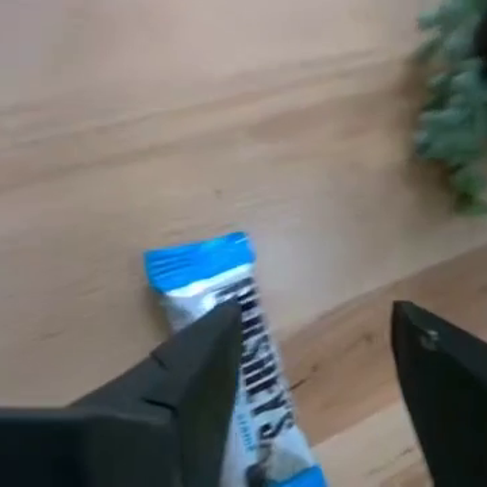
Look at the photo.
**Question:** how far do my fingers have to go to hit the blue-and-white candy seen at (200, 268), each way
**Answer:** left by 1.3in / up by 0.2in / forward by 0.9in

